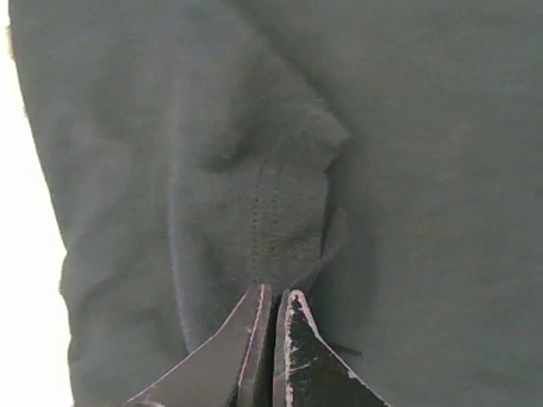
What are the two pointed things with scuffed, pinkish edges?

They are the fingers of the gripper.

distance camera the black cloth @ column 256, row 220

I'd estimate 20.3 cm.

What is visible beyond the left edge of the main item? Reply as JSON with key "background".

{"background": "bright white area"}

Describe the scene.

A dark grey piece of fabric, possibly a garment, fills most of the view, with a folded, stitched part near the middle. Two dark, worn gripper fingers reach in from the bottom edge, with their tips at the fold. A bright white area shows along the left side.

